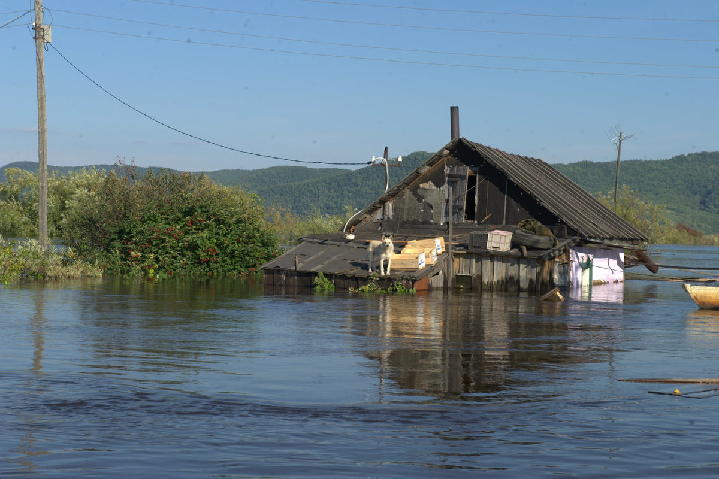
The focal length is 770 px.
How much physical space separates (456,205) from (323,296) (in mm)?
9944

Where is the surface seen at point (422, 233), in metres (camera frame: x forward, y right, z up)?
(35.19, 2.87, 0.26)

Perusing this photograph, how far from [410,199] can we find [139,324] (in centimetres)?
1997

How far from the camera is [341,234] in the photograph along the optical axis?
37.0m

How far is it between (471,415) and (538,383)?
242 cm

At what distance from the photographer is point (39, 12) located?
3328 cm

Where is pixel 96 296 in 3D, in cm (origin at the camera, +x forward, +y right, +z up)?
(2570, -881, -190)

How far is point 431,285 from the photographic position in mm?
30750

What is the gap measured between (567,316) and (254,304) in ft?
31.2

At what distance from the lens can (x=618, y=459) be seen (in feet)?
24.9

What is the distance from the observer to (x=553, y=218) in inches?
1254

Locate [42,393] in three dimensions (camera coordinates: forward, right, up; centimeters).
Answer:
(990, -409, -199)

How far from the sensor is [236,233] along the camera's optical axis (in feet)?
125

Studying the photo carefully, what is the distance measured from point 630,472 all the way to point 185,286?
85.8ft

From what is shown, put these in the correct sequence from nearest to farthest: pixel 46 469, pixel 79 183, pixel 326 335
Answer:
pixel 46 469 → pixel 326 335 → pixel 79 183

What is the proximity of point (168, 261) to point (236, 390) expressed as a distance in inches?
1091

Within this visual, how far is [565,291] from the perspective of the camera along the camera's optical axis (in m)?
30.9

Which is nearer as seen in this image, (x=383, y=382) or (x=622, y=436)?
(x=622, y=436)

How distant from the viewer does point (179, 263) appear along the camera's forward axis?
3722 cm

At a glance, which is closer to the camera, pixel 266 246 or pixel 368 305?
pixel 368 305

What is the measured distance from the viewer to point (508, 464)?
7.38 meters

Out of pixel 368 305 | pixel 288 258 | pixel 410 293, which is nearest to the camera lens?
pixel 368 305
